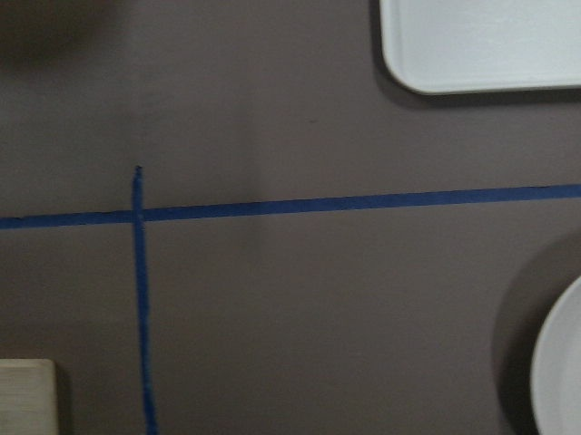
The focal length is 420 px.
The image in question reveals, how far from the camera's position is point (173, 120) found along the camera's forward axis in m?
0.337

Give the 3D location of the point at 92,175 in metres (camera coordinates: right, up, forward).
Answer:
(-0.161, 0.036, 0.341)

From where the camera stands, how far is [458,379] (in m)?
0.306

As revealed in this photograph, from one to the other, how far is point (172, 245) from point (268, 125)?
0.120 metres

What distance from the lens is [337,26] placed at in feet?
1.081

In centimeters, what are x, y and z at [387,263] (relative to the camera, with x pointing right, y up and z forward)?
(7.2, -3.3, 31.6)

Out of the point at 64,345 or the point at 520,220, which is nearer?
the point at 520,220

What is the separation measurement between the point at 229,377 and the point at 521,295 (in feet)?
0.735

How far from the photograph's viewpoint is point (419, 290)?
313 millimetres

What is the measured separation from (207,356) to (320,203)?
0.146 metres

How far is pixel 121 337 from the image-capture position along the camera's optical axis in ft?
1.084

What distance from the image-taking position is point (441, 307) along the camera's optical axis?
31.0cm

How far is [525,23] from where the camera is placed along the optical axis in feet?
1.034

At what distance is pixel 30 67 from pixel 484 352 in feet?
1.394

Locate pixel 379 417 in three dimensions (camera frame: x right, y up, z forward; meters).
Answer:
(0.065, -0.146, 0.311)

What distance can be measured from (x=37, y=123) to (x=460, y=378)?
38.8 cm

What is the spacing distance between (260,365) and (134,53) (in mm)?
268

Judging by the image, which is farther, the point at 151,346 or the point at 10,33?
the point at 10,33

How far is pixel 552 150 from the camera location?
310 mm

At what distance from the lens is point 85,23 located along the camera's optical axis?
34.9cm

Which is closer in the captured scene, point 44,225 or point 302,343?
point 302,343
